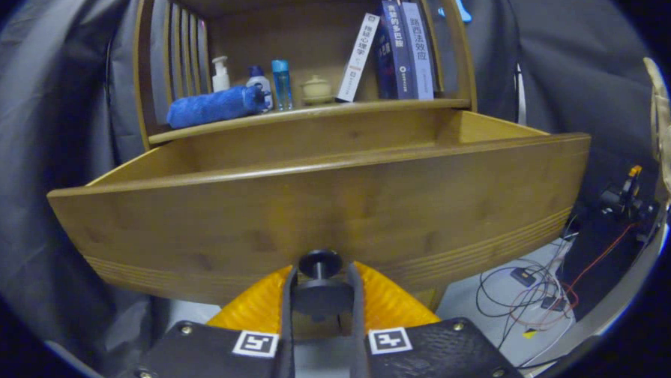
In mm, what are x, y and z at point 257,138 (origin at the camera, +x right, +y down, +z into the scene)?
(-140, -103, 416)

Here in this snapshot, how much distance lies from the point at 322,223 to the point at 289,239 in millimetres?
23

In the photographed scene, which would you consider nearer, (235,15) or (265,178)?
(265,178)

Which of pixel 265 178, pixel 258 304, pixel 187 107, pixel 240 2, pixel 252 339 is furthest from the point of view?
pixel 240 2

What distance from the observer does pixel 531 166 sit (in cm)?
14.1

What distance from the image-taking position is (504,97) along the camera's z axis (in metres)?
0.752

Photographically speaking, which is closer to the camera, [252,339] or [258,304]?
[252,339]

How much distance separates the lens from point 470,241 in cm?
15.6

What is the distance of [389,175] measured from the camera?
0.134 m

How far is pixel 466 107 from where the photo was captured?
0.340 m

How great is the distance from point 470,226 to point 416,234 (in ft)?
0.138

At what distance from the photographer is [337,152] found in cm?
44.8

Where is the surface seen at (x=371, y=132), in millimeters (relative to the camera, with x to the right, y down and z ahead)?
(66, -117, 432)

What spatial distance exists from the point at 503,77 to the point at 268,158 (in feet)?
3.128

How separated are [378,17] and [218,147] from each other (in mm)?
471

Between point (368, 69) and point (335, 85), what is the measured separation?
10.6cm

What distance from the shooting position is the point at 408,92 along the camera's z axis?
44.8cm

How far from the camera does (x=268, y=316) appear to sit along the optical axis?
0.292 ft

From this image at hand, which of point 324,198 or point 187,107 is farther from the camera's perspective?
point 187,107

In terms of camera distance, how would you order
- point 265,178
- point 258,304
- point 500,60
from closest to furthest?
point 258,304 → point 265,178 → point 500,60

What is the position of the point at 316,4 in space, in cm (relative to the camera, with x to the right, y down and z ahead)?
(-4.8, -60.8, 50.9)

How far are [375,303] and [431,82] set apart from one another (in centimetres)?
46.5

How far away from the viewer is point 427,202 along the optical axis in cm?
14.3
